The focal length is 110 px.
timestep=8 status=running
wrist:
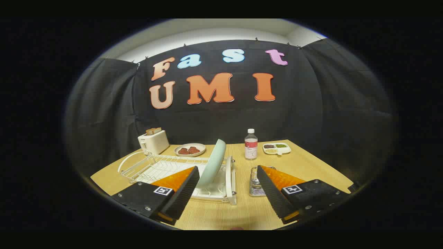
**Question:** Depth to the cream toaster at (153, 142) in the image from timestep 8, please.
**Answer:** 592 millimetres.

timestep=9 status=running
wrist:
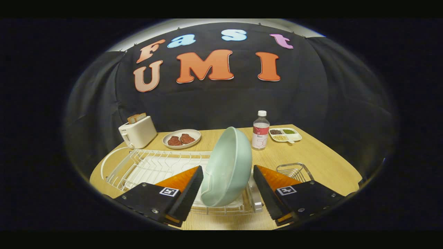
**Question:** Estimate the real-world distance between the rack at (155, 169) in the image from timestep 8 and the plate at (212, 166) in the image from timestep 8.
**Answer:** Just about 381 millimetres.

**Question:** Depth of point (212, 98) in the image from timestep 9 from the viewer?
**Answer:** Its depth is about 663 millimetres.

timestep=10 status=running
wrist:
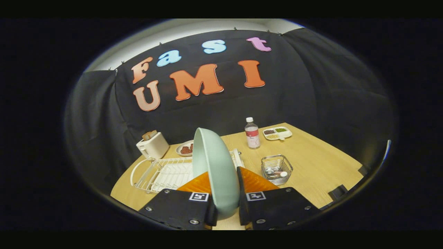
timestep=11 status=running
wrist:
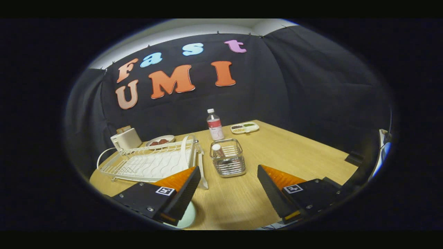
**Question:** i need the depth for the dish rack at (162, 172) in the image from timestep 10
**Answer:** Estimated at 449 millimetres.

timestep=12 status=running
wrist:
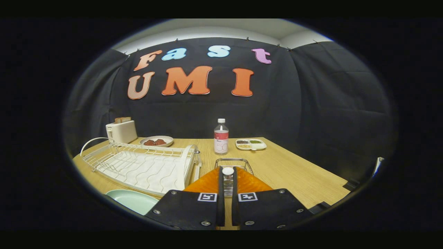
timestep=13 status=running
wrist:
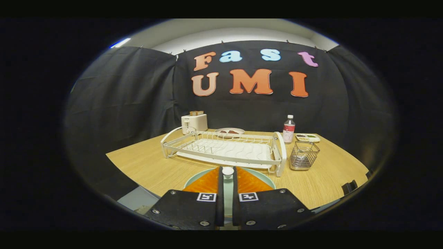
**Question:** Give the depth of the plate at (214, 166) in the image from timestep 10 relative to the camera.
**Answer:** Around 89 millimetres.

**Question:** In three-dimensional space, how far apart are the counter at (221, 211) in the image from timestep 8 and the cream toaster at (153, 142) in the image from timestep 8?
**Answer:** Looks like 580 millimetres.

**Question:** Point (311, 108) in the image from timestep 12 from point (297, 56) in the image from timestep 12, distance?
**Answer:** Approximately 581 millimetres.

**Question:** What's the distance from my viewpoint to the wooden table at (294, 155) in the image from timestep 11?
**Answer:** Somewhere near 296 millimetres.

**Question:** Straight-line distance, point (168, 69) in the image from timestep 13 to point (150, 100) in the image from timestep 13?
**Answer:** Somewhere around 480 millimetres.

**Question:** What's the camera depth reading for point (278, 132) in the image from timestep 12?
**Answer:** It's roughly 809 millimetres from the lens.

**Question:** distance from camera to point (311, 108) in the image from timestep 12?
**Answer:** Roughly 682 millimetres.

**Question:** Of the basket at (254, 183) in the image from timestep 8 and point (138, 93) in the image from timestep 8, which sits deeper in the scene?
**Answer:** Point (138, 93) in the image from timestep 8, by depth.

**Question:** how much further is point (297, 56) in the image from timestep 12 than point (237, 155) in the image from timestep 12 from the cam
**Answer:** Roughly 176 millimetres.

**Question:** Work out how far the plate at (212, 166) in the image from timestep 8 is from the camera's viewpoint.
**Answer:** Maybe 236 millimetres.

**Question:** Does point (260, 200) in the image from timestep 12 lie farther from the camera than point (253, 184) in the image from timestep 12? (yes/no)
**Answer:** No

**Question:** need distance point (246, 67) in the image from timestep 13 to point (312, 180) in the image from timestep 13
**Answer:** About 973 millimetres, straight-line.

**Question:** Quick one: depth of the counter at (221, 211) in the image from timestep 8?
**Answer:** Maybe 229 millimetres.

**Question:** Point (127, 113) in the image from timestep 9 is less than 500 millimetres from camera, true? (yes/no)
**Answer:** No

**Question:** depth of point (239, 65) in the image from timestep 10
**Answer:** Point (239, 65) in the image from timestep 10 sits about 673 millimetres away.

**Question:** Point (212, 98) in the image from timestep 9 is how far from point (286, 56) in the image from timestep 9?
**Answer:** My estimate is 624 millimetres.

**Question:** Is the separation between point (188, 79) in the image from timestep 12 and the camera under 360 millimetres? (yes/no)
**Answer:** No

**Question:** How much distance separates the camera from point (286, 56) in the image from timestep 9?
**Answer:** 528 millimetres, roughly.

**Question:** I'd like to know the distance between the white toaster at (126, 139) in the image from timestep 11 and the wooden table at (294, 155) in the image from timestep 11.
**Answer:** Somewhere around 846 millimetres.

